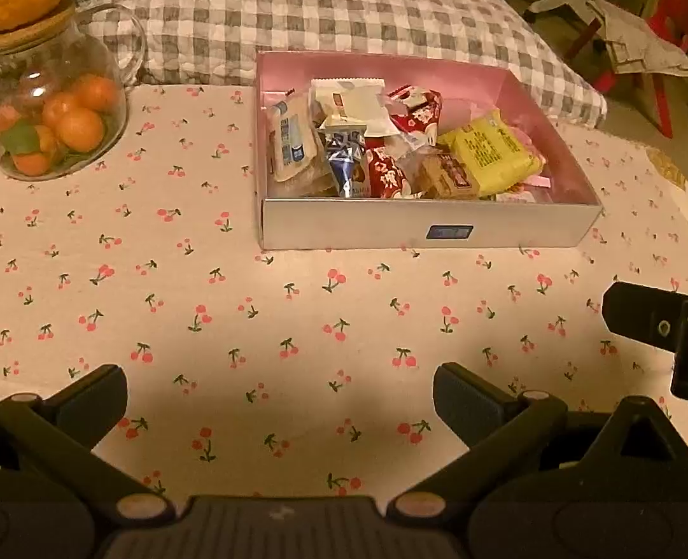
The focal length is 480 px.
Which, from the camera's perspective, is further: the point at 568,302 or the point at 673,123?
the point at 673,123

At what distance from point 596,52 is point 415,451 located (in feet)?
5.73

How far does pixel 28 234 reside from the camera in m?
0.29

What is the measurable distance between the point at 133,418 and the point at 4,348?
0.10 m

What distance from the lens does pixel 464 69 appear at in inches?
16.47

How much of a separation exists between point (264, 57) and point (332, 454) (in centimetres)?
32.9

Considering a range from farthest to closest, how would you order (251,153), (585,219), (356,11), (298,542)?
(356,11)
(251,153)
(585,219)
(298,542)

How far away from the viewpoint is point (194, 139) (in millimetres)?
366

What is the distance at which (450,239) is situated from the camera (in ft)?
1.04

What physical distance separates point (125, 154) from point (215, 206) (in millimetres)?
101

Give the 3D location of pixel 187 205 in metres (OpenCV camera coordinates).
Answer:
(-0.111, -0.053, 0.323)

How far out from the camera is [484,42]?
0.43 metres

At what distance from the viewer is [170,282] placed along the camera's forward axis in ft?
0.93

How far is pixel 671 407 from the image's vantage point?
0.27 meters

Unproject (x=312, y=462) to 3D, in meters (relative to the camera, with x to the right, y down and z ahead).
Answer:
(-0.014, 0.093, 0.229)

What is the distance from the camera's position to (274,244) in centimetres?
30.0

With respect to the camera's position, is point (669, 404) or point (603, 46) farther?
point (603, 46)

